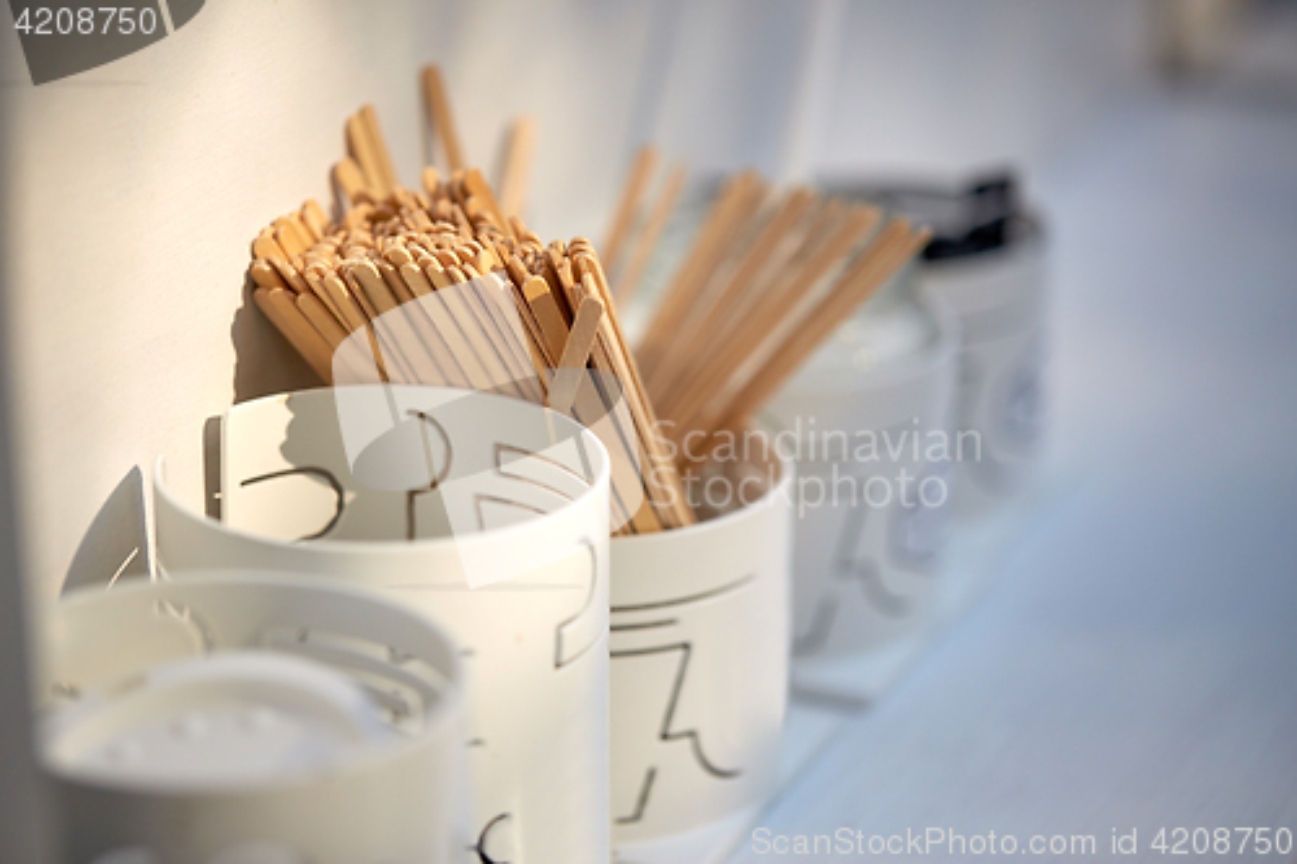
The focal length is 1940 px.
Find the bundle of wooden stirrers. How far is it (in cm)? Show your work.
Location: (463, 304)
Edge pixels: (307, 206), (691, 512)
Size in pixels = sqrt((691 - 307)^2 + (512 - 206)^2) = 491 px
Actual size: about 12.9 cm
Depth = focal length * actual size / size in pixels = 1940 * 12.9 / 491 = 51.0 cm
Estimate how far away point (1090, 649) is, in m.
0.685
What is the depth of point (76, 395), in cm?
47.6
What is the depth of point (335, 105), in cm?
55.8
